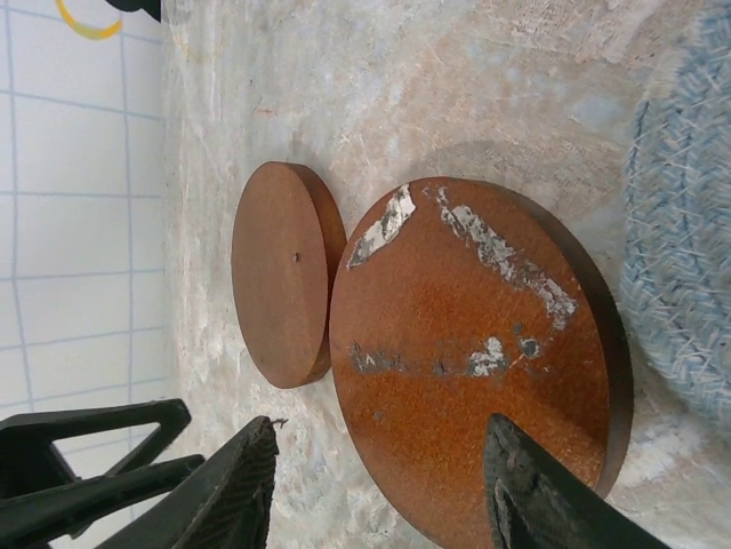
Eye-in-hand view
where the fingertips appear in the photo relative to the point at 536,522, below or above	above
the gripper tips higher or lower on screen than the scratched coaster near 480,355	lower
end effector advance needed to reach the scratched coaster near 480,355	1 inch
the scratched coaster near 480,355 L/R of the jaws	right
